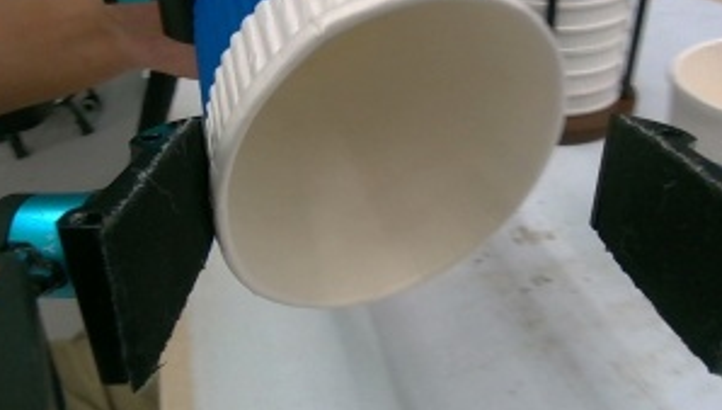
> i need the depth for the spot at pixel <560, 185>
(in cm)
30.1 cm
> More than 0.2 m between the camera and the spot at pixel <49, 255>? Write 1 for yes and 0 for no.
0
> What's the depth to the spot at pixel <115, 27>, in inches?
10.8 in
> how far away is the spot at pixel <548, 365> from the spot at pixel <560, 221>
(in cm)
9.0 cm
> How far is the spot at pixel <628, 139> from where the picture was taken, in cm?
10.1 cm
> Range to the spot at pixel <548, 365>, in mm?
214 mm
